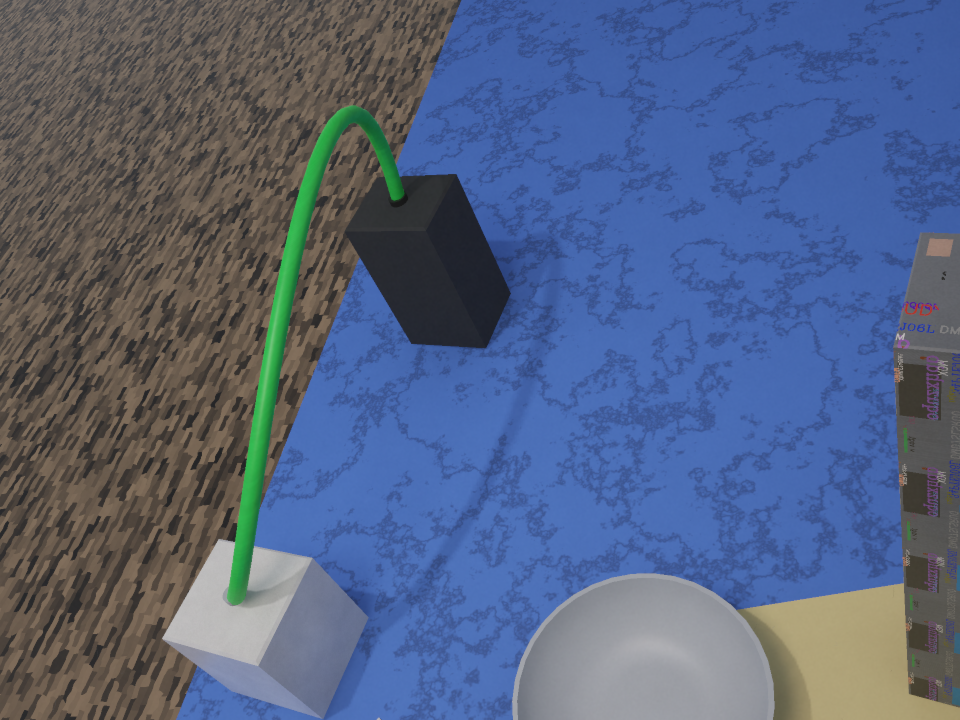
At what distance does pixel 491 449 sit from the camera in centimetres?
71.7

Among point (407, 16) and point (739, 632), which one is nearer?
point (739, 632)

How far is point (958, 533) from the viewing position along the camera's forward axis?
14.49 inches

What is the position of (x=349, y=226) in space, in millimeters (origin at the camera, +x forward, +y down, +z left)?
(729, -104, 102)

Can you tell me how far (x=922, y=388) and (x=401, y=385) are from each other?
0.531 m

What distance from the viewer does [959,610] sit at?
1.356 ft

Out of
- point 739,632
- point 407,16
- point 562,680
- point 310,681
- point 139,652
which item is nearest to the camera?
point 739,632

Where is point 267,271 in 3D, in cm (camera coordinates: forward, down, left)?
(245.9, -23.4, 56.1)

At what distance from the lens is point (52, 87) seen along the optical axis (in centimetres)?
387.9

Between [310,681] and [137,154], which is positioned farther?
[137,154]

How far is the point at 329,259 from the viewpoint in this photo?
7.867 ft

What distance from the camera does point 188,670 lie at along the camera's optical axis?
170.8cm

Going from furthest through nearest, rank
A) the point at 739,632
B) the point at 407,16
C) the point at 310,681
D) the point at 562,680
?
the point at 407,16 → the point at 310,681 → the point at 562,680 → the point at 739,632

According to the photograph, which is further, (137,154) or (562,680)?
(137,154)

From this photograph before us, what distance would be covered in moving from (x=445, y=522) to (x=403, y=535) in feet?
0.110

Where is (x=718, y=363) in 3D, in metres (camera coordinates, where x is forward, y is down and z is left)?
(0.696, 0.003, -0.178)

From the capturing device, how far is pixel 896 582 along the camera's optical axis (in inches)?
21.50

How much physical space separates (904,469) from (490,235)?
582 millimetres

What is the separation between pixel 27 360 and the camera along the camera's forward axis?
8.460ft

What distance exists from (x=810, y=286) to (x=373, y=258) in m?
0.341

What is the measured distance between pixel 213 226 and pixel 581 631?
7.732 ft

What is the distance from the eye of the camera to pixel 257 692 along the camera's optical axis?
622 mm

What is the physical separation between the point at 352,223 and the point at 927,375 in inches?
19.82
